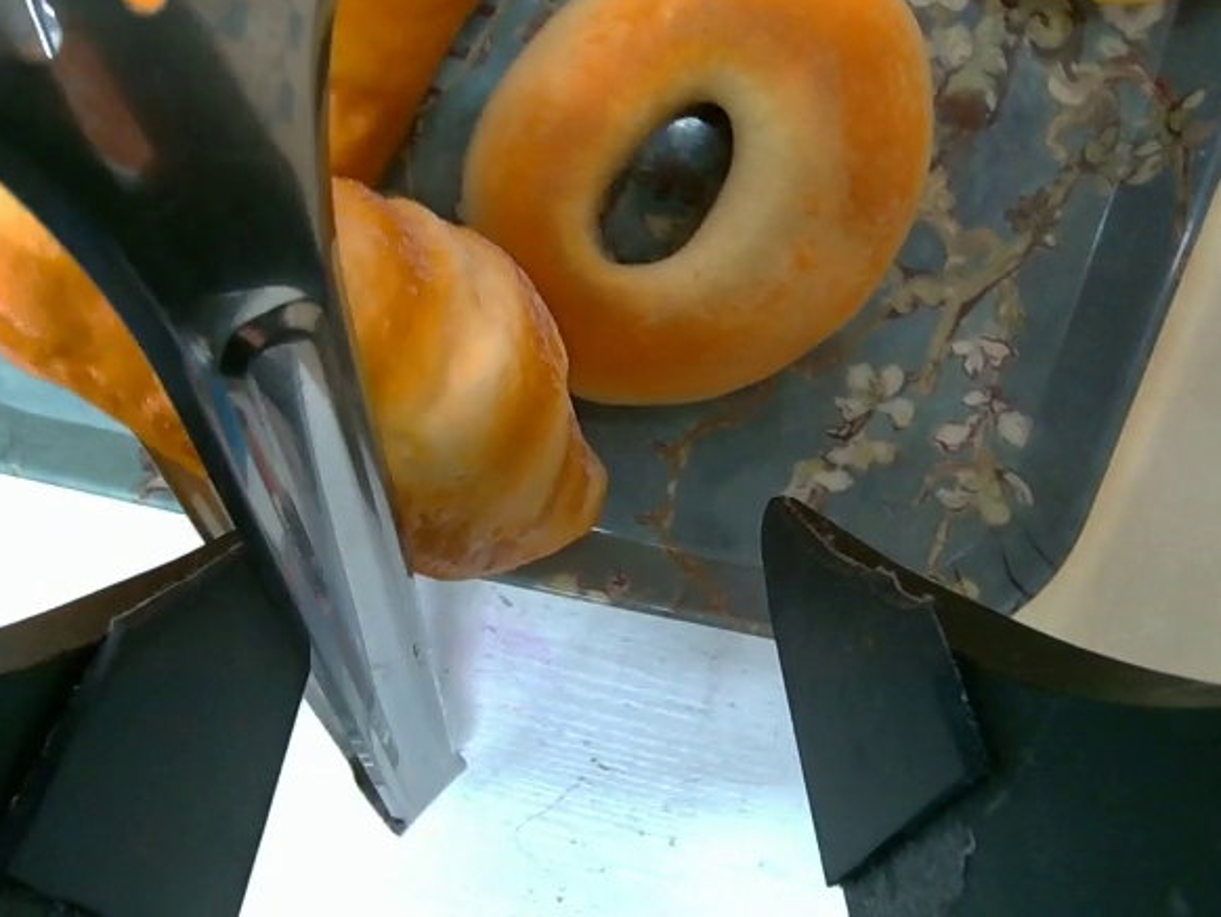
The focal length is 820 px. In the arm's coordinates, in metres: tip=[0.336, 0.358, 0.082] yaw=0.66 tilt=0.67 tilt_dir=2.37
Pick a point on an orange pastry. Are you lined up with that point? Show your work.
Orange pastry: pixel (496, 475)
Going straight down, the gripper lands at: (550, 514)
Offset right in the picture ≈ -0.007 m
Offset up in the picture ≈ 0.013 m
Picture right, in the arm's axes = (cos(yaw), sin(yaw)) = (cos(0.66), sin(0.66)) = (0.790, 0.613)
Picture up, in the arm's axes = (-sin(yaw), cos(yaw)) = (-0.613, 0.790)
Move = offset right * picture right + offset up * picture up = -0.007 * (0.790, 0.613) + 0.013 * (-0.613, 0.790) = (-0.013, 0.006) m
Target = tip + move = (0.336, 0.358) + (-0.013, 0.006) = (0.323, 0.364) m
Length of the move = sqrt((-0.013)^2 + 0.006^2) = 0.014 m
Lined up (within 0.02 m)? 0.014 < 0.02, so yes
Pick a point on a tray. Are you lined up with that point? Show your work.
Tray: pixel (949, 429)
Going straight down, the gripper lands at: (550, 514)
Offset right in the picture ≈ 0.088 m
Offset up in the picture ≈ 0.005 m
Picture right, in the arm's axes = (cos(yaw), sin(yaw)) = (cos(0.66), sin(0.66)) = (0.790, 0.613)
Picture up, in the arm's axes = (-sin(yaw), cos(yaw)) = (-0.613, 0.790)
Move = offset right * picture right + offset up * picture up = 0.088 * (0.790, 0.613) + 0.005 * (-0.613, 0.790) = (0.066, 0.058) m
Target = tip + move = (0.336, 0.358) + (0.066, 0.058) = (0.402, 0.416) m
Length of the move = sqrt(0.066^2 + 0.058^2) = 0.088 m
Lined up (within 0.02 m)? 0.088 >= 0.02, so no
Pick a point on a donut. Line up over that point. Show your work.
Donut: pixel (762, 24)
Going straight down, the gripper lands at: (550, 514)
Offset right in the picture ≈ 0.034 m
Offset up in the picture ≈ 0.086 m
Picture right, in the arm's axes = (cos(yaw), sin(yaw)) = (cos(0.66), sin(0.66)) = (0.790, 0.613)
Picture up, in the arm's axes = (-sin(yaw), cos(yaw)) = (-0.613, 0.790)
Move = offset right * picture right + offset up * picture up = 0.034 * (0.790, 0.613) + 0.086 * (-0.613, 0.790) = (-0.026, 0.089) m
Target = tip + move = (0.336, 0.358) + (-0.026, 0.089) = (0.310, 0.447) m
Length of the move = sqrt((-0.026)^2 + 0.089^2) = 0.093 m
Lined up before moving (within 0.02 m)? 0.093 >= 0.02, so no
